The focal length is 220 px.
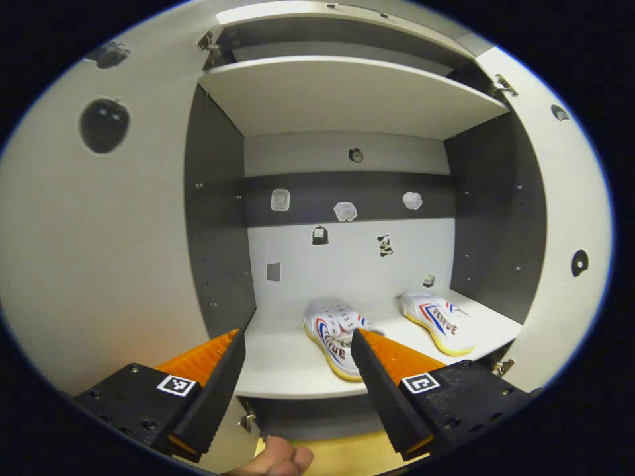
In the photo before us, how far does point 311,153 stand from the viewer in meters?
0.416

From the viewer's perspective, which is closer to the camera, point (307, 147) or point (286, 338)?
point (286, 338)

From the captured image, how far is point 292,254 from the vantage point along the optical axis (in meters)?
0.439

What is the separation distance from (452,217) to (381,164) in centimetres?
23.6

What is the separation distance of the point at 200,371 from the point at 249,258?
1.185 feet

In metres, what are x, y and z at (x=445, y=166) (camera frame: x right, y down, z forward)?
(0.329, -0.203, 0.438)

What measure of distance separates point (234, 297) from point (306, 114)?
0.385 meters

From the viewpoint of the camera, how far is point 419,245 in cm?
45.8

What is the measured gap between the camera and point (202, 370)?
2.95 inches

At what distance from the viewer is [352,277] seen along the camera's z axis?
0.455 metres

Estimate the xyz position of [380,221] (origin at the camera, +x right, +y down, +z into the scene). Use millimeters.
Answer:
(136, -41, 444)

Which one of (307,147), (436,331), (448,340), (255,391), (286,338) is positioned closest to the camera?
(255,391)

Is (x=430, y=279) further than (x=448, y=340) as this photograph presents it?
Yes

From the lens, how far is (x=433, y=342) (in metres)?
0.261

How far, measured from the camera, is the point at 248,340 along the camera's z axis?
302 millimetres

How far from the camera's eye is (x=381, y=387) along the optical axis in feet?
0.230

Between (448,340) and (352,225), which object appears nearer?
(448,340)

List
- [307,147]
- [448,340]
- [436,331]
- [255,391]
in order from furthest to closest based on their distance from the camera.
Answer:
1. [307,147]
2. [436,331]
3. [448,340]
4. [255,391]

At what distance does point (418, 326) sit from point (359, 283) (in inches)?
6.88

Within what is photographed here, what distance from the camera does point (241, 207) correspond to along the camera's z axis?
386mm

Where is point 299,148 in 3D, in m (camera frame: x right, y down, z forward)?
(-0.033, -0.217, 0.413)

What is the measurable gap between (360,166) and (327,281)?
0.290 m

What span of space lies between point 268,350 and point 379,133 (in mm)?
538
